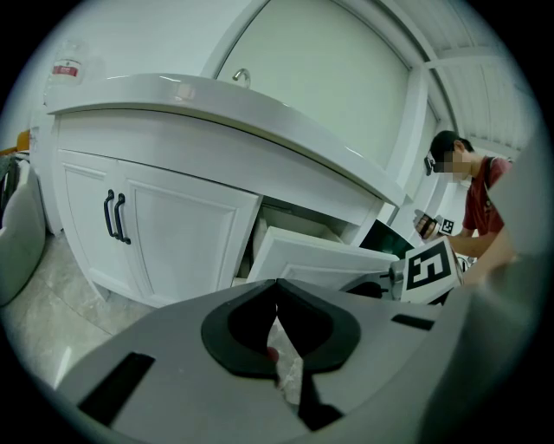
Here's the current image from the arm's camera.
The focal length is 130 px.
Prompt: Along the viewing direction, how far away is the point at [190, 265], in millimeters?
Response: 283

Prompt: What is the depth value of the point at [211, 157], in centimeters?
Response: 19.2

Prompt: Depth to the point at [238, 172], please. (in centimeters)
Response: 21.3

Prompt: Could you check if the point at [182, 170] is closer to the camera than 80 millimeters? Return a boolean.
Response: False

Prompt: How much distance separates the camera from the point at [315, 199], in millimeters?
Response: 265

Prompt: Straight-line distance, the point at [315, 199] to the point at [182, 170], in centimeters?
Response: 25.9

